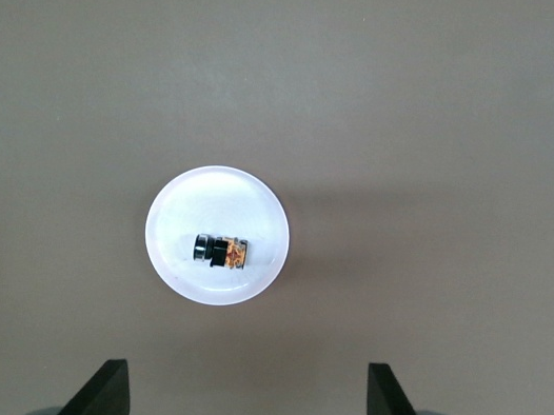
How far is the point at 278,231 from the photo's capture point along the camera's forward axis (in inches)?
20.84

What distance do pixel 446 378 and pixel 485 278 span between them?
0.524 ft

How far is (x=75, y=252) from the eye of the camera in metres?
0.546

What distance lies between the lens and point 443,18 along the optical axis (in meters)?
0.502

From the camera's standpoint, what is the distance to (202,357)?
574mm

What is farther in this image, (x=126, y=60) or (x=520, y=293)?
(x=520, y=293)

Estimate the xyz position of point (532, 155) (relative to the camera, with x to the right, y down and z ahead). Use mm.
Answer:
(334, -68, 530)

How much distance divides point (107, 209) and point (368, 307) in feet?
1.235

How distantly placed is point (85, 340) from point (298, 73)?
1.530 ft

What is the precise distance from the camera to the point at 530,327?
571mm

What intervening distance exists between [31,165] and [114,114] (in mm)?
130

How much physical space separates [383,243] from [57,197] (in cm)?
43.7

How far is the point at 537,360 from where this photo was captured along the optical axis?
580 mm

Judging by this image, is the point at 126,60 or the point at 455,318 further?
the point at 455,318

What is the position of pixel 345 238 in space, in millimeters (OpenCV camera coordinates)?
(93, 42, 547)

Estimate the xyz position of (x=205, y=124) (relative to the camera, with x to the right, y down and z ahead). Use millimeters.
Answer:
(-90, -104, 520)

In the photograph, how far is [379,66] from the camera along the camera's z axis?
1.674 ft

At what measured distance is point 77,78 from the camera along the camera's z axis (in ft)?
1.667

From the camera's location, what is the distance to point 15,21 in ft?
1.630

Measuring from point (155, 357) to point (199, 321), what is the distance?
8.6 centimetres

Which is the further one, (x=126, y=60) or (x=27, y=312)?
(x=27, y=312)
